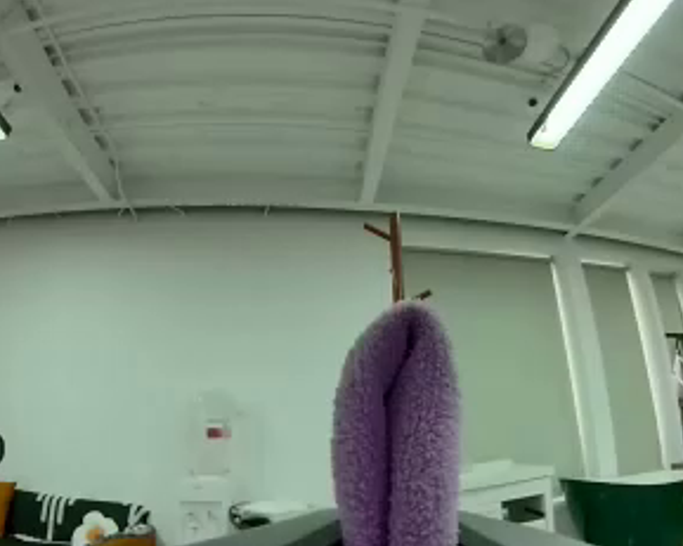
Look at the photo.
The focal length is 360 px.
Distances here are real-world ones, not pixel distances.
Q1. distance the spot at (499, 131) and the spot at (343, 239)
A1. About 1.29 m.

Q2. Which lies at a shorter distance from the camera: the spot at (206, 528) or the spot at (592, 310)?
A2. The spot at (206, 528).

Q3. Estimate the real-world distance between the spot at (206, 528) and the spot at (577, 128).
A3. About 3.19 m.

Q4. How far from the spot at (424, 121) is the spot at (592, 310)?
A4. About 2.14 m.

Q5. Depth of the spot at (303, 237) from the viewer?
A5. About 2.62 m.

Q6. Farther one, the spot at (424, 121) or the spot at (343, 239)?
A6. The spot at (343, 239).

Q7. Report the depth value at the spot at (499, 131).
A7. About 2.09 m.

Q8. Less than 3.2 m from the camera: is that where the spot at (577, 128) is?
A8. Yep.

